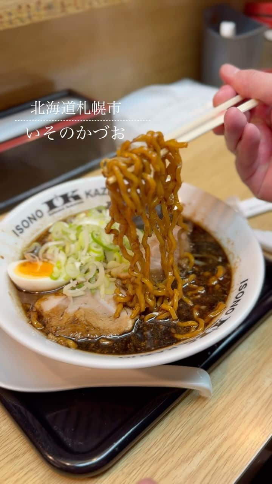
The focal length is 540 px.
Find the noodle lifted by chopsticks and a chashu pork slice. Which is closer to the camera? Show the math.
Noodle lifted by chopsticks: at (142, 199), depth ≈ 40.2 cm
Chashu pork slice: at (82, 316), depth ≈ 44.7 cm
Depths: 40.2 < 44.7
Closer: noodle lifted by chopsticks
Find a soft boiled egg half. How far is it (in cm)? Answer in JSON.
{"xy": [33, 276], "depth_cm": 46.8}
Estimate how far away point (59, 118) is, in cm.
62.1
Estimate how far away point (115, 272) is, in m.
0.469
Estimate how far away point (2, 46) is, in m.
0.597
